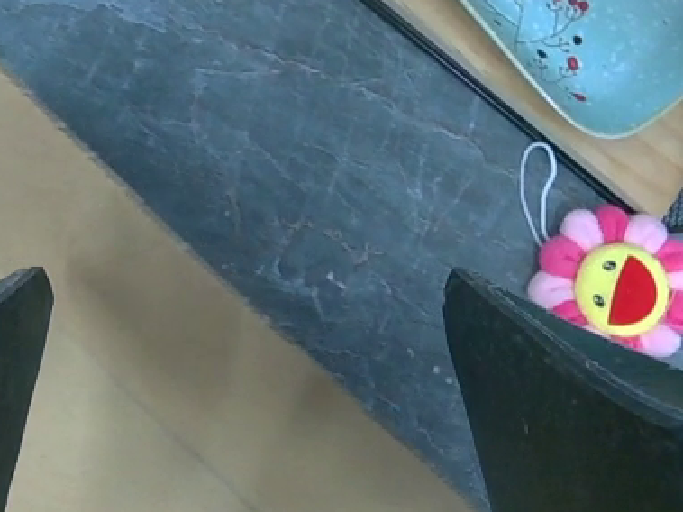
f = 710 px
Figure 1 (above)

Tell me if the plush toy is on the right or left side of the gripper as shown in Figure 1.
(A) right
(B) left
(A)
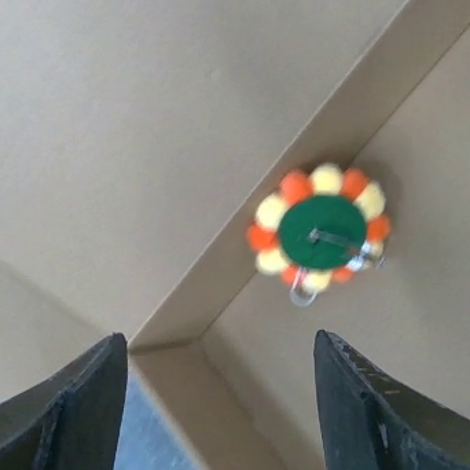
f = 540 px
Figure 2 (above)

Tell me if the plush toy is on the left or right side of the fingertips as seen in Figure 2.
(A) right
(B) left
(A)
